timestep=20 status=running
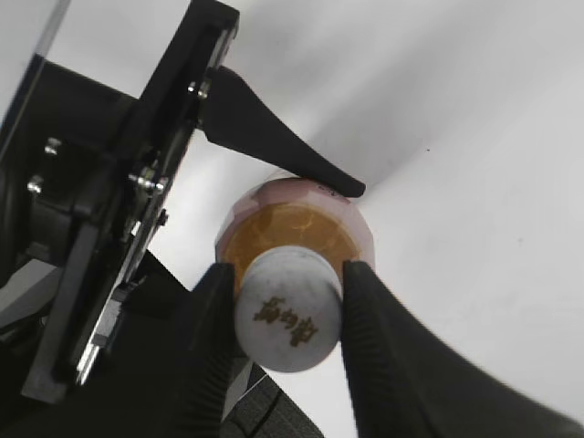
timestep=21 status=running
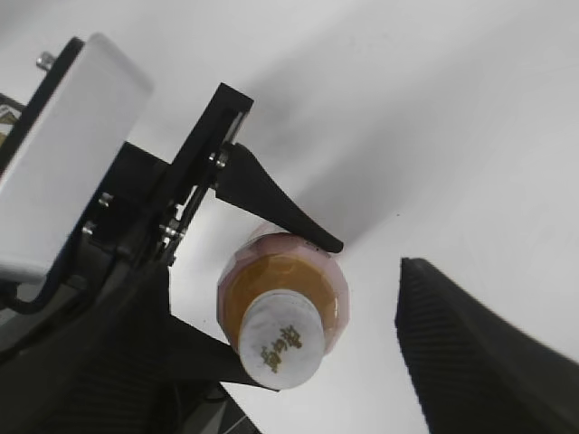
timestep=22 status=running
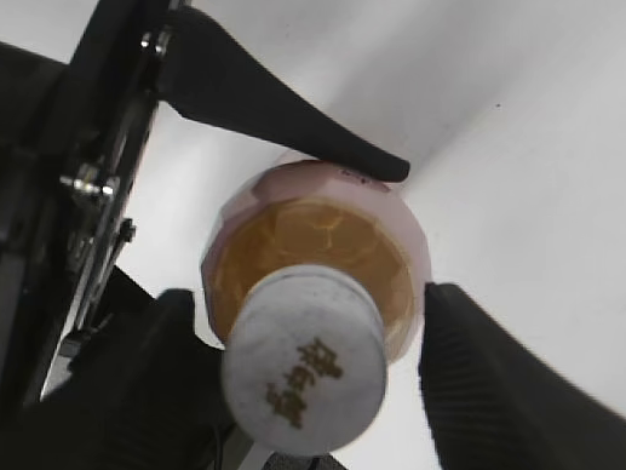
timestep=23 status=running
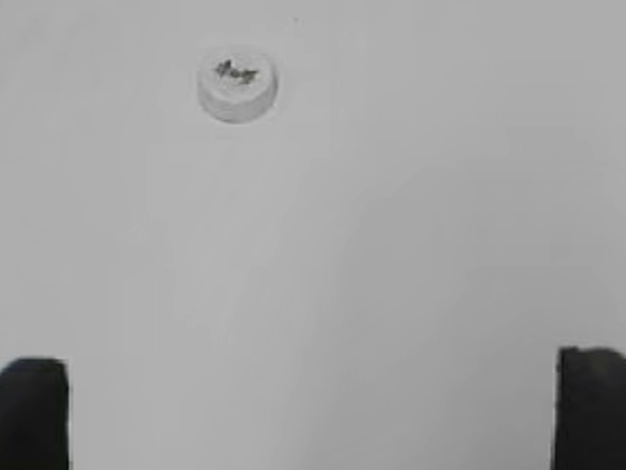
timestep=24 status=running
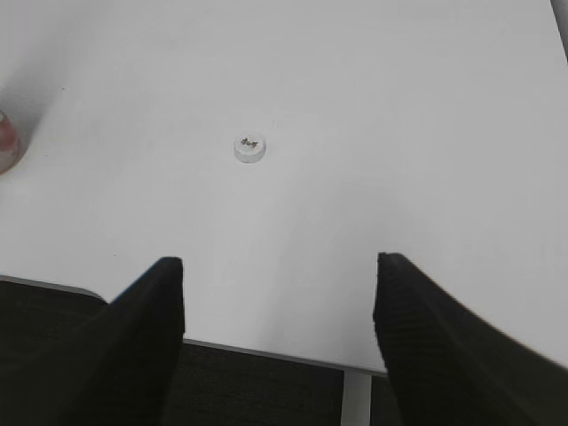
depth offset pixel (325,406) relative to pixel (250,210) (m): 0.63
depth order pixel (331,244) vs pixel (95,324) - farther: pixel (331,244)
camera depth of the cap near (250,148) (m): 0.42
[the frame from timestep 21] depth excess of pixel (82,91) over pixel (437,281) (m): 0.02
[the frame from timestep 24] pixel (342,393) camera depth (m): 1.04
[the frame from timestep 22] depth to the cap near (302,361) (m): 0.10
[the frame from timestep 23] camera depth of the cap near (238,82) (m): 0.43
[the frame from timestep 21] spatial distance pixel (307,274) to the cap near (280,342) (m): 0.05
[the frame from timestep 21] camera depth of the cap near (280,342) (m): 0.15
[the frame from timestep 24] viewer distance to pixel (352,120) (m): 0.46
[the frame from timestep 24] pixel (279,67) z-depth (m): 0.50
